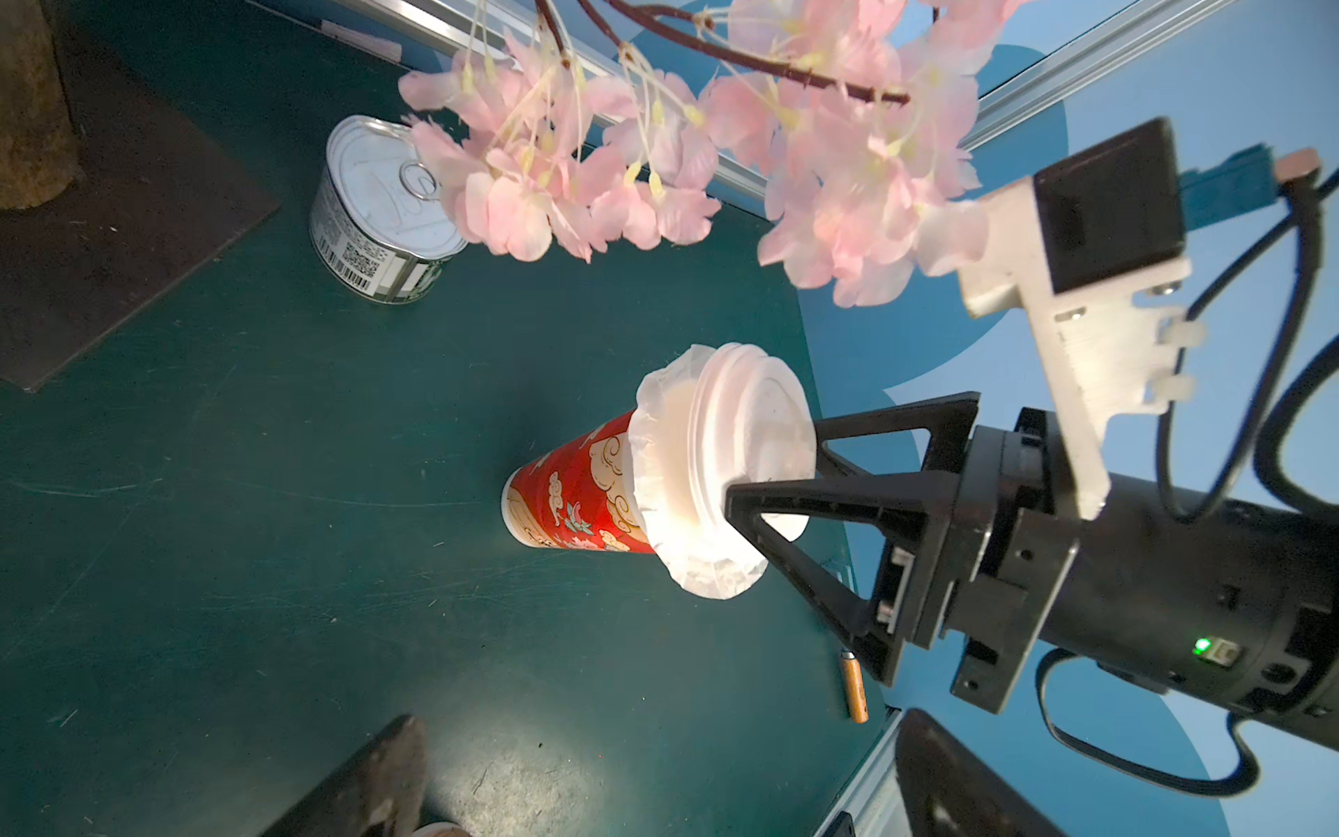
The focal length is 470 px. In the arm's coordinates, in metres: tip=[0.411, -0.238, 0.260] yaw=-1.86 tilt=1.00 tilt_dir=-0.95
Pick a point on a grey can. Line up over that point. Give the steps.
Grey can: pixel (383, 231)
Spot straight below the gripper: (364, 631)
Error right in the image ≈ -0.033 m, after correcting for the viewing angle (in raw pixels, the point is right of the landing spot)
Error up in the image ≈ 0.194 m
Image right, in the arm's axes = (cos(yaw), sin(yaw)) = (cos(-1.86), sin(-1.86)) = (-0.285, -0.958)
Image up, in the arm's axes = (-sin(yaw), cos(yaw)) = (0.958, -0.285)
Move = error right × image right + error up × image up = -0.033 × (-0.285, -0.958) + 0.194 × (0.958, -0.285) = (0.195, -0.024) m
Goal = tip + move = (0.411, -0.238) + (0.195, -0.024) = (0.606, -0.262) m
Length of the move = √(0.195² + (-0.024)²) = 0.196 m
Lined up before moving (within 0.02 m)? 0.196 ≥ 0.02, so no
